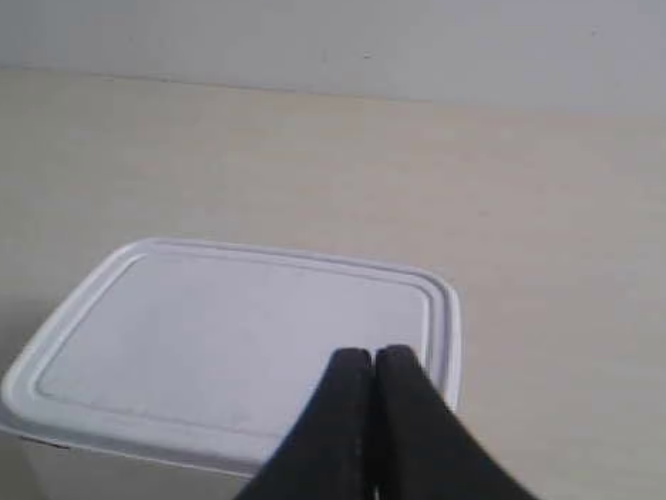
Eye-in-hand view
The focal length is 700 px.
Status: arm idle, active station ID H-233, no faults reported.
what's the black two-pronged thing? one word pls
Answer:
Gripper
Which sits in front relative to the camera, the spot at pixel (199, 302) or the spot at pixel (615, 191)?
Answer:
The spot at pixel (199, 302).
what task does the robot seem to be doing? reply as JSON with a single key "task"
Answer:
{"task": "reaching for or handling the flat object on the table"}
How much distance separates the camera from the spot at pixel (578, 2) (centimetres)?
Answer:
60.6 centimeters.
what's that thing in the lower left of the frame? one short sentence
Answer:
It's a pale, flat rectangular tray or lid with rounded corners.
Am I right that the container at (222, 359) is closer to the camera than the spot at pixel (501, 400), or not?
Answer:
Yes.
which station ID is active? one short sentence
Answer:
The active station ID is H-233.
